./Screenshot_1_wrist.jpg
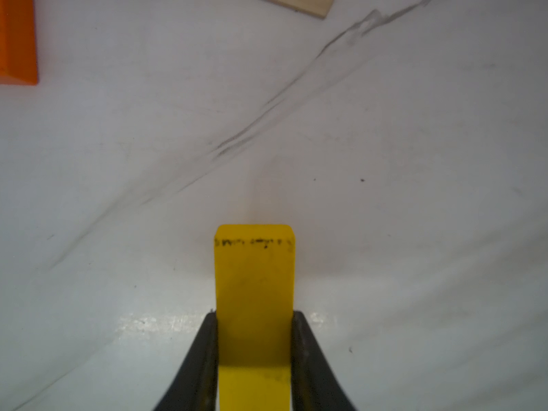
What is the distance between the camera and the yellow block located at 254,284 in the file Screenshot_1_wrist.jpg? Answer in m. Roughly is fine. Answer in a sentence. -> The camera is separated from the yellow block located at 254,284 in the file Screenshot_1_wrist.jpg by 0.08 metres.
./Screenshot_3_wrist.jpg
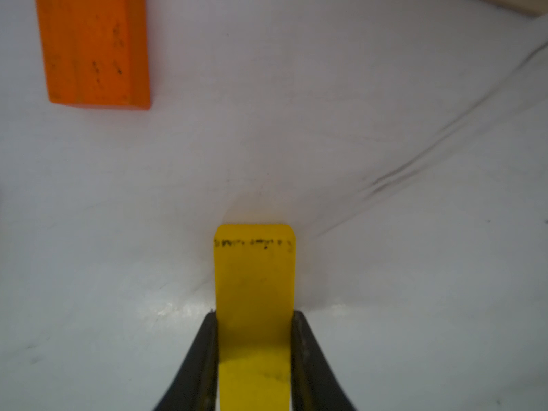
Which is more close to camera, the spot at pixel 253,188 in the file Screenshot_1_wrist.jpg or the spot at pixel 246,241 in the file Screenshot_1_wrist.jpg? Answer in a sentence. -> Of the two, the spot at pixel 253,188 in the file Screenshot_1_wrist.jpg and the spot at pixel 246,241 in the file Screenshot_1_wrist.jpg, the one nearest the camera is the spot at pixel 246,241 in the file Screenshot_1_wrist.jpg.
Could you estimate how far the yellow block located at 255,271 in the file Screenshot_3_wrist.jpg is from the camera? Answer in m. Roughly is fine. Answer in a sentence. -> The yellow block located at 255,271 in the file Screenshot_3_wrist.jpg sits 0.08 metres from the camera.
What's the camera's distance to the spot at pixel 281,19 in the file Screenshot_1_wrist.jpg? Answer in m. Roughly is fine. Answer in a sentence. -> The distance between the lens and the spot at pixel 281,19 in the file Screenshot_1_wrist.jpg is 0.10 metres.
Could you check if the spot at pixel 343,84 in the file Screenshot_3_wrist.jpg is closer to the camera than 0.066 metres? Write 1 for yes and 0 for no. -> 0
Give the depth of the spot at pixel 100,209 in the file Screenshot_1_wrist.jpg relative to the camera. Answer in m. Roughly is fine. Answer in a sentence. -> The distance from the camera to the spot at pixel 100,209 in the file Screenshot_1_wrist.jpg is 0.10 metres.
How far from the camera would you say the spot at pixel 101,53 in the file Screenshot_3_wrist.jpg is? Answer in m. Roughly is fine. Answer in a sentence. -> The estimated depth of the spot at pixel 101,53 in the file Screenshot_3_wrist.jpg from the camera is 0.06 metres.
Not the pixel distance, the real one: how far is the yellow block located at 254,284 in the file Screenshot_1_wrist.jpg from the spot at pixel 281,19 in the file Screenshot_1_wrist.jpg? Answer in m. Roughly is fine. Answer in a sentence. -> The distance of the yellow block located at 254,284 in the file Screenshot_1_wrist.jpg from the spot at pixel 281,19 in the file Screenshot_1_wrist.jpg is about 0.10 metres.
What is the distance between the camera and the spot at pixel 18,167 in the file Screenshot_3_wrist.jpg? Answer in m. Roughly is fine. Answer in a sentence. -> Seen from the camera, the spot at pixel 18,167 in the file Screenshot_3_wrist.jpg lies at a depth of 0.08 metres.
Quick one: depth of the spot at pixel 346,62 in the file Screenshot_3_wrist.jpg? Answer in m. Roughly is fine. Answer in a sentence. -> The photo places the spot at pixel 346,62 in the file Screenshot_3_wrist.jpg at a depth of 0.08 metres.
